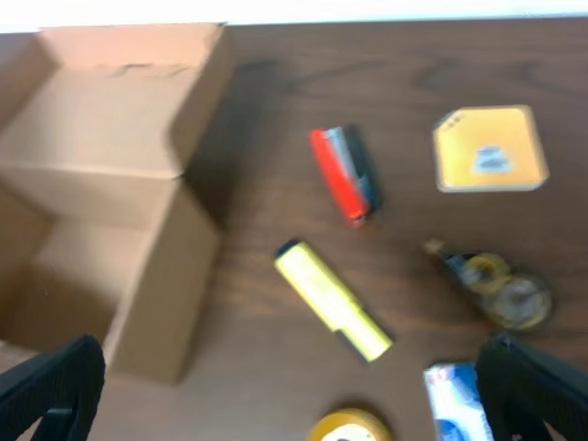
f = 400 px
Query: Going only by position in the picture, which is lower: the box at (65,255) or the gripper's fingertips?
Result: the gripper's fingertips
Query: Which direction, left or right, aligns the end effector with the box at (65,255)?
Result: left
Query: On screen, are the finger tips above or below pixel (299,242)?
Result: below
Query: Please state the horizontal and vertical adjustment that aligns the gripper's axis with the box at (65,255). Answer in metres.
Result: left: 0.22, down: 0.12
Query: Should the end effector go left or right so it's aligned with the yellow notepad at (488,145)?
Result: right
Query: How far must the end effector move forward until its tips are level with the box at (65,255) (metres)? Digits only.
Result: 0.26
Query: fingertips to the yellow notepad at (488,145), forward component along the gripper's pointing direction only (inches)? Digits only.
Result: 11
